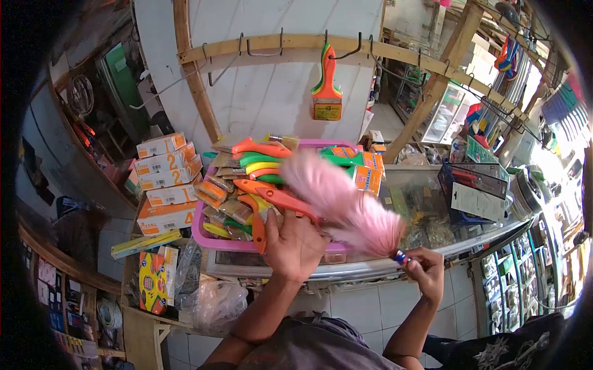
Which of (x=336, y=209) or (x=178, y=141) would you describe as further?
(x=178, y=141)

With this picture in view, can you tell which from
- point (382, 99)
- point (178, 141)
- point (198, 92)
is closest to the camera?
point (198, 92)

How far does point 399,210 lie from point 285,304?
61.4cm

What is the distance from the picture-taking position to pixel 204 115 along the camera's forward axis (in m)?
0.510

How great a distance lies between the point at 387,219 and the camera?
0.288 metres

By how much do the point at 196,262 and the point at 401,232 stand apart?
1.931ft

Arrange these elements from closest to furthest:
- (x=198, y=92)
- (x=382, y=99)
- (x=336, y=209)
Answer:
(x=336, y=209) < (x=198, y=92) < (x=382, y=99)

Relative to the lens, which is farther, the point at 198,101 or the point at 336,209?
the point at 198,101

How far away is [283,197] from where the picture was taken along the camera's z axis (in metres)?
0.305

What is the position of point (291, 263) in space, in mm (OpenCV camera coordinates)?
(-24, 117, 283)

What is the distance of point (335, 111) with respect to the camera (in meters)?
0.439

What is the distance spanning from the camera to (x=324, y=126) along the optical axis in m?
0.603

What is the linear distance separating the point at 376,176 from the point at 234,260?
42.5cm

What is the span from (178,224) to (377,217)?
1.934 ft

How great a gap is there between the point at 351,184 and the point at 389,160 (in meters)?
0.529

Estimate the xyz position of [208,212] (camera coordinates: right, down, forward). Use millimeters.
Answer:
(-219, 51, 383)

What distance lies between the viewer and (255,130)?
0.615 metres

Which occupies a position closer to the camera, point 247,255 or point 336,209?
point 336,209

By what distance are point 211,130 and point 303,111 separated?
0.311 m

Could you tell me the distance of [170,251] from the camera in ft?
1.618

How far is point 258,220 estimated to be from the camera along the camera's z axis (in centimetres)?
36.4

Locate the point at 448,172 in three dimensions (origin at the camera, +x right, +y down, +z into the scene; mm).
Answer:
(511, -62, 544)

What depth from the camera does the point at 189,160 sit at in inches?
22.16
